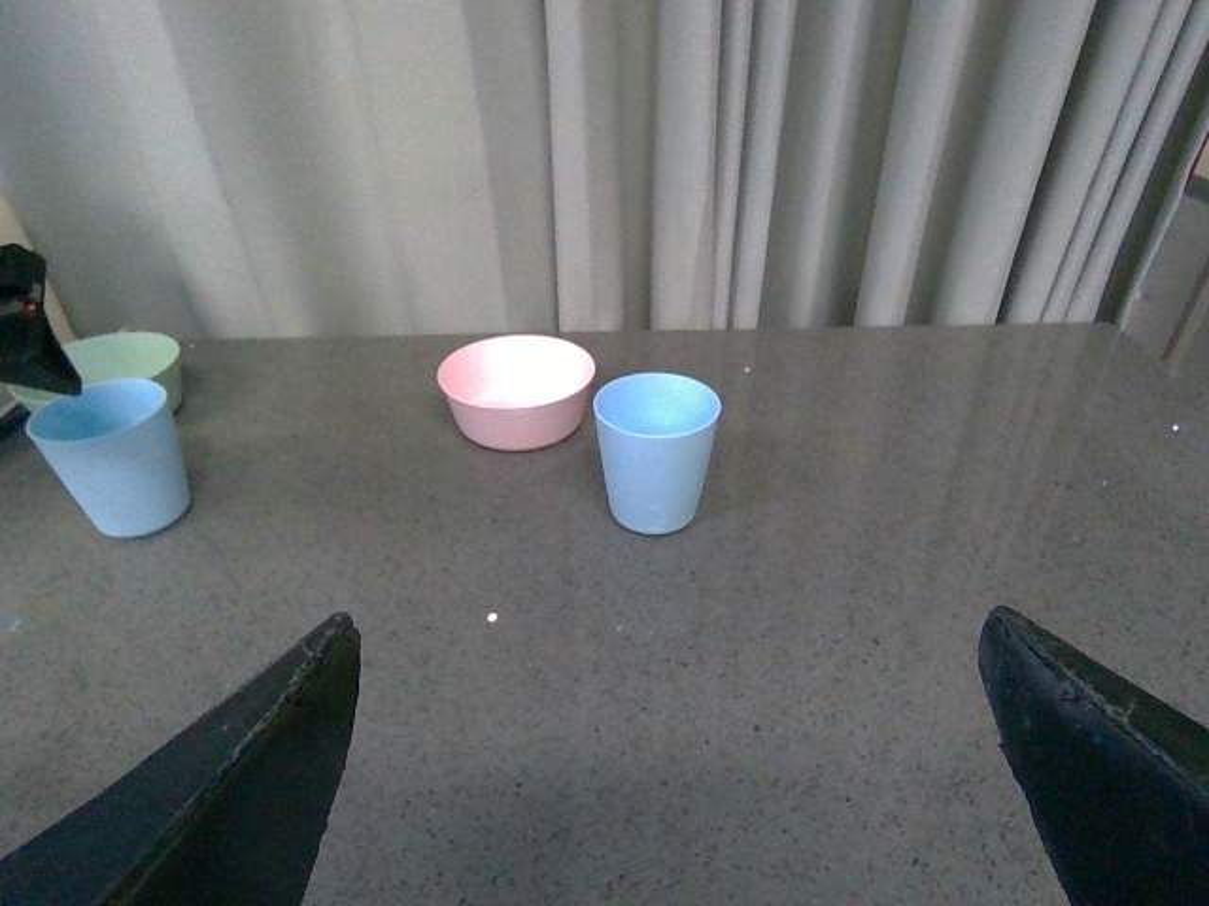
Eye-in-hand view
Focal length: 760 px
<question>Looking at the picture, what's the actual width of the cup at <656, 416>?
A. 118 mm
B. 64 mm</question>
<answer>B. 64 mm</answer>
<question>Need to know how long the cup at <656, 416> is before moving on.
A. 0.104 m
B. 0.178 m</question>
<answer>A. 0.104 m</answer>
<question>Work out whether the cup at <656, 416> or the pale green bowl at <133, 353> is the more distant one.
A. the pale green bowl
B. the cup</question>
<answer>A. the pale green bowl</answer>
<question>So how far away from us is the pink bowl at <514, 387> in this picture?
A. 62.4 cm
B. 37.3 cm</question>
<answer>A. 62.4 cm</answer>
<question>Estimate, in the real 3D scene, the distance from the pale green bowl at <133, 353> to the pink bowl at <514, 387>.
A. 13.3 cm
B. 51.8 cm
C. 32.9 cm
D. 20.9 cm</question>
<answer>C. 32.9 cm</answer>
